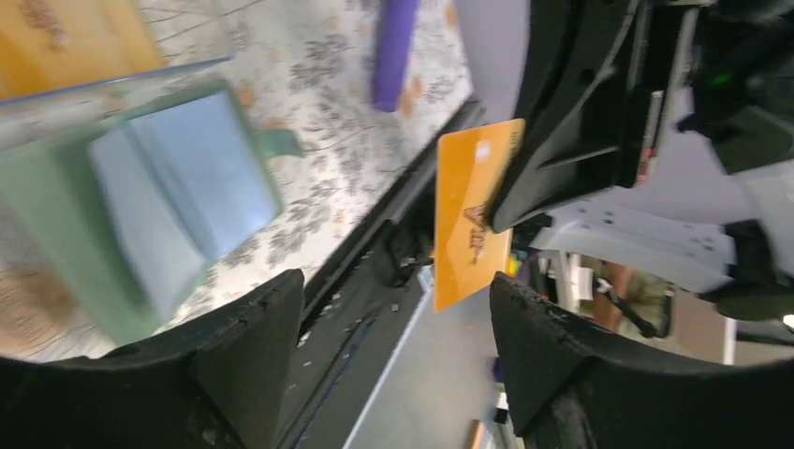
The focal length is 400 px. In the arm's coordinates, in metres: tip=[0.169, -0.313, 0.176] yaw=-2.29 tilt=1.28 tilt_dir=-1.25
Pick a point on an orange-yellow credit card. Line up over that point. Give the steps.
Orange-yellow credit card: at (475, 150)
Where the gripper would land: (166, 275)
Offset right in the image ≈ 0.032 m
Offset up in the image ≈ 0.055 m
Image right, in the arm's axes = (cos(yaw), sin(yaw)) = (cos(-2.29), sin(-2.29)) = (-0.659, -0.752)
Image up, in the arm's axes = (-sin(yaw), cos(yaw)) = (0.752, -0.659)
Move = offset right × image right + offset up × image up = 0.032 × (-0.659, -0.752) + 0.055 × (0.752, -0.659) = (0.020, -0.060) m
Goal = tip + move = (0.169, -0.313) + (0.020, -0.060) = (0.189, -0.373) m
Distance to move = √(0.020² + (-0.060)²) = 0.063 m
Lined up before moving (within 0.02 m)? 0.063 ≥ 0.02, so no
